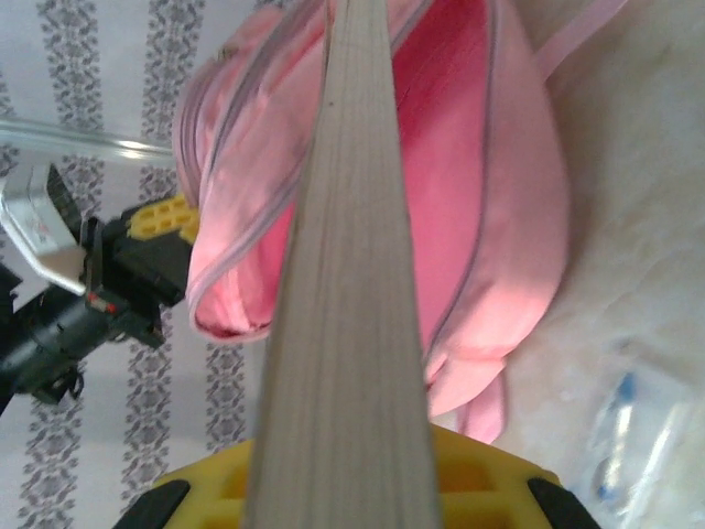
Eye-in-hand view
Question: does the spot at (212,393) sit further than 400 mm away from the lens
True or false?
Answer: True.

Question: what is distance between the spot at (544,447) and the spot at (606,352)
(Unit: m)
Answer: Approx. 0.077 m.

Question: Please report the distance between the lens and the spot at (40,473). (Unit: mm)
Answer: Approx. 658 mm.

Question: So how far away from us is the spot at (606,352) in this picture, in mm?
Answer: Approx. 237 mm.

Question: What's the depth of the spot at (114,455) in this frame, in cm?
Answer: Approx. 70.7 cm.

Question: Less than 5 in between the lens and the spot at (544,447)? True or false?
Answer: False.

